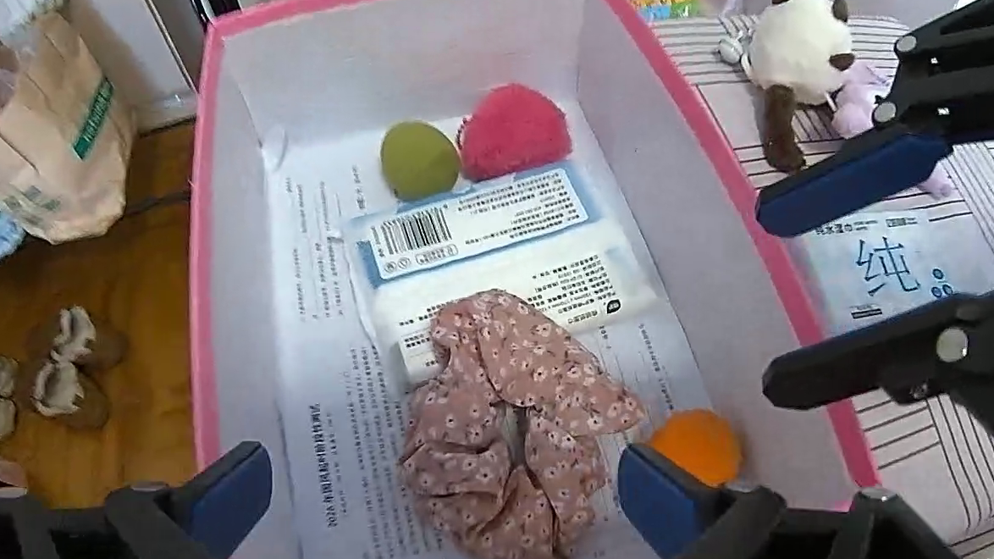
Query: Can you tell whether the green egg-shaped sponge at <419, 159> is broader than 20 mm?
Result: yep
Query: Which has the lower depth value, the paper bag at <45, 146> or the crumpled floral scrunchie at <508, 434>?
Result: the crumpled floral scrunchie
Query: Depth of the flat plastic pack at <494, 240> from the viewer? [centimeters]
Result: 31.0 cm
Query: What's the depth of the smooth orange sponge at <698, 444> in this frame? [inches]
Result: 9.8 in
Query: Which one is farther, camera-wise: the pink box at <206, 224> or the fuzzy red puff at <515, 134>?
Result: the fuzzy red puff
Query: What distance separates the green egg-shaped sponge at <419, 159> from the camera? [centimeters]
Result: 32.8 cm
